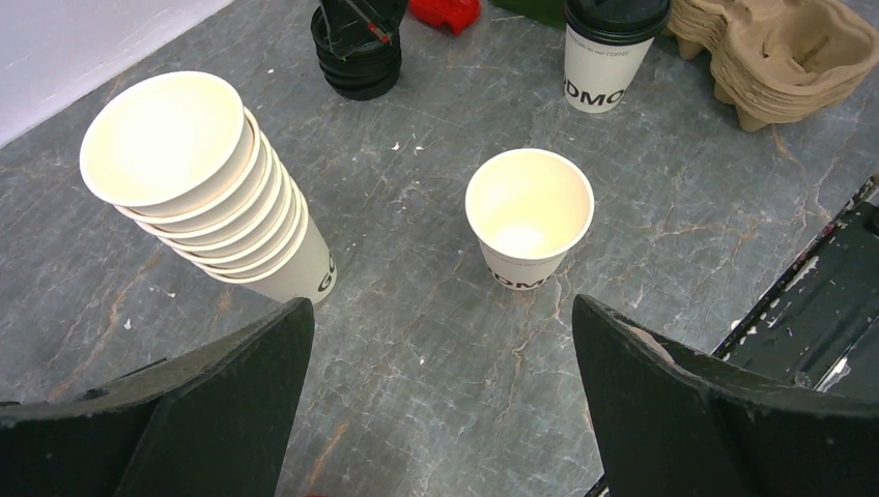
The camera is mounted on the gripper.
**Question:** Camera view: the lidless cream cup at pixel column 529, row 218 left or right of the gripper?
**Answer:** right

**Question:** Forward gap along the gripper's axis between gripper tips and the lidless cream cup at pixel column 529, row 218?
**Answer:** 7.3 in

